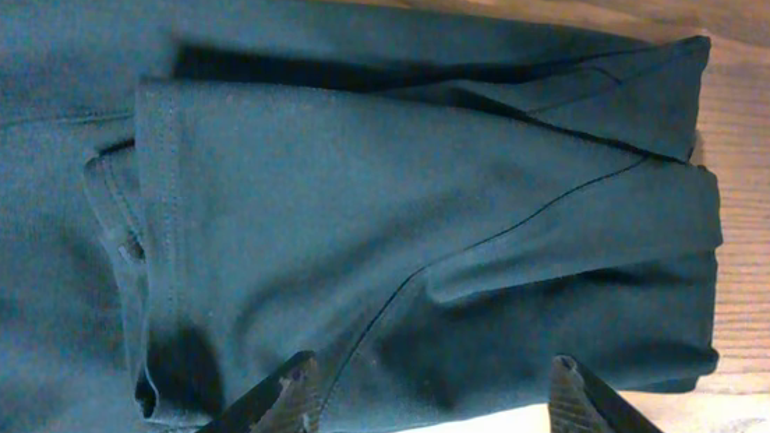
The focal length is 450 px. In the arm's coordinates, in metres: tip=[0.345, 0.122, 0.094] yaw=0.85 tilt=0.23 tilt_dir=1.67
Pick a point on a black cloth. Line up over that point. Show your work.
Black cloth: at (385, 187)
Where the gripper would land: (402, 260)
Error right in the image ≈ -0.005 m
Error up in the image ≈ 0.029 m
Image right, in the arm's axes = (cos(yaw), sin(yaw)) = (cos(0.85), sin(0.85)) = (0.660, 0.751)
Image up, in the arm's axes = (-sin(yaw), cos(yaw)) = (-0.751, 0.660)
Move = error right × image right + error up × image up = -0.005 × (0.660, 0.751) + 0.029 × (-0.751, 0.660) = (-0.025, 0.015) m
Goal = tip + move = (0.345, 0.122) + (-0.025, 0.015) = (0.320, 0.137) m
Length of the move = √((-0.025)² + 0.015²) = 0.029 m
Lined up before the move (within 0.02 m)? 0.029 ≥ 0.02, so no
